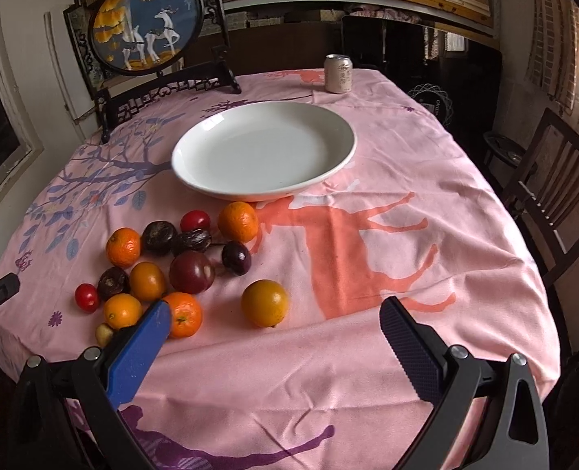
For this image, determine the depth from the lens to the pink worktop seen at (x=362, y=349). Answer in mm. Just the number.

167

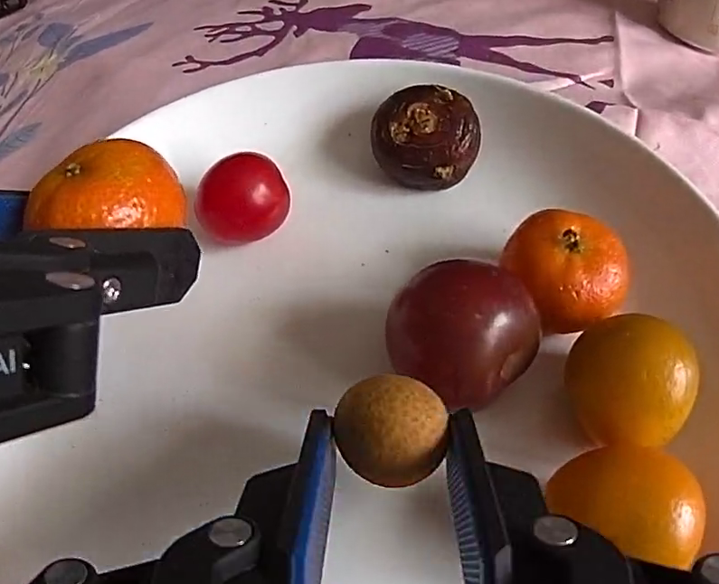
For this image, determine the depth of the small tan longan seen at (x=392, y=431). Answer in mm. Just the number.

109

